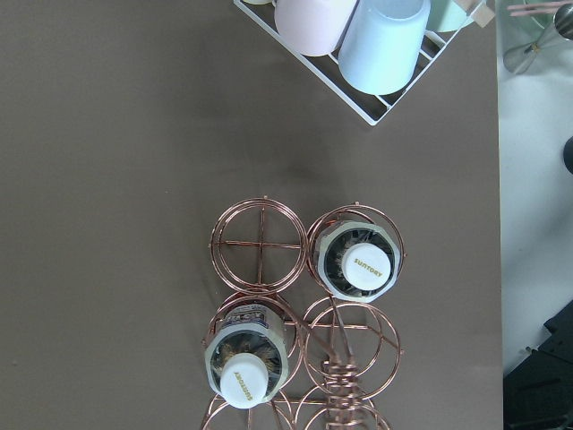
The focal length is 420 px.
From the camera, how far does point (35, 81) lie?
1.574 ft

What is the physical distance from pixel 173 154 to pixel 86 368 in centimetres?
26.0

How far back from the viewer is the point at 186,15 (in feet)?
1.613

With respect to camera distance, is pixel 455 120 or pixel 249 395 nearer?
pixel 249 395

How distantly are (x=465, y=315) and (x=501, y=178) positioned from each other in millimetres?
226

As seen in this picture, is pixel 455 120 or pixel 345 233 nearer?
pixel 345 233

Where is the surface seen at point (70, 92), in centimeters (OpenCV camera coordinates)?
(-25.1, -14.4, 48.1)

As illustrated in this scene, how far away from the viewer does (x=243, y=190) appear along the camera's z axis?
484mm

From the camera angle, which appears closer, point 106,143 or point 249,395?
point 249,395

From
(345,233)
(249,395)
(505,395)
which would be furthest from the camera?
(505,395)

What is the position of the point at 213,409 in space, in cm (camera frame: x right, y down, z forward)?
(-8.3, 21.7, 47.0)

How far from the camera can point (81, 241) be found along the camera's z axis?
473 mm

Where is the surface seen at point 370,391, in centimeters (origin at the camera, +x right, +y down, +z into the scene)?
(9.5, 20.0, 47.8)

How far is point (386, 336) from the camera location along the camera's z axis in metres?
0.483

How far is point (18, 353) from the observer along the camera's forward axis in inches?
18.22

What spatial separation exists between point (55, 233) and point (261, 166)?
246 millimetres

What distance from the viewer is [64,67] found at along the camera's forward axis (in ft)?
1.582

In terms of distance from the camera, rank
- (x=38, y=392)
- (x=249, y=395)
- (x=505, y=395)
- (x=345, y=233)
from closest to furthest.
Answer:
(x=249, y=395), (x=345, y=233), (x=38, y=392), (x=505, y=395)

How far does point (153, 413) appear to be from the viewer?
0.466 metres

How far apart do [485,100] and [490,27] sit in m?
0.091

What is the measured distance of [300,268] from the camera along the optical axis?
17.84 inches

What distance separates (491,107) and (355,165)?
0.589 feet

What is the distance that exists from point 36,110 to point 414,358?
0.522 m
